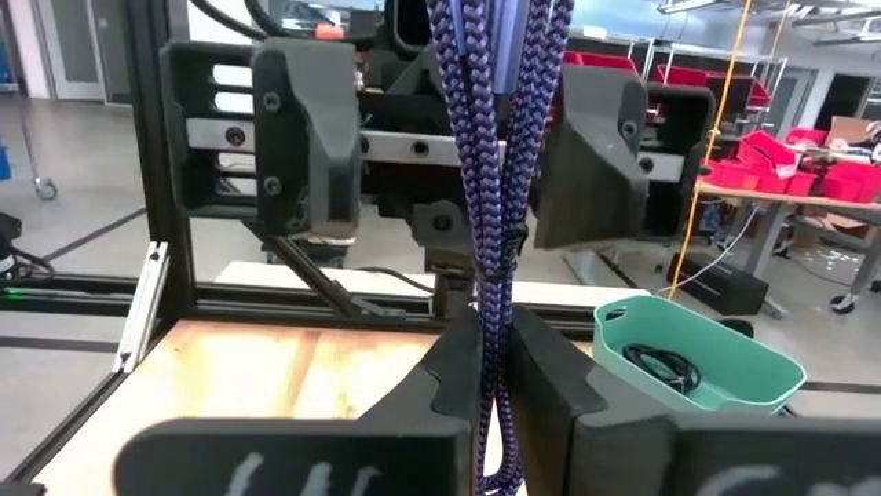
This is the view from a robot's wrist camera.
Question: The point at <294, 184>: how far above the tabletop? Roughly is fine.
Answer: roughly 12 inches

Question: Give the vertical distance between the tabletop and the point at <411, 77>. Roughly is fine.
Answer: roughly 13 inches

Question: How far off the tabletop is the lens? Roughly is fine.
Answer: roughly 13 inches

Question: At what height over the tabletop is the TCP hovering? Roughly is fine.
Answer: roughly 11 inches

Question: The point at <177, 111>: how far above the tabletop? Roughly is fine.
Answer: roughly 12 inches

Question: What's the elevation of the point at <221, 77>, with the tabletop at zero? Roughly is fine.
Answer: roughly 13 inches

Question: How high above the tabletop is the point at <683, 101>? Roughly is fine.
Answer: roughly 13 inches

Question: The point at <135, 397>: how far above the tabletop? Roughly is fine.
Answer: roughly 0 inches

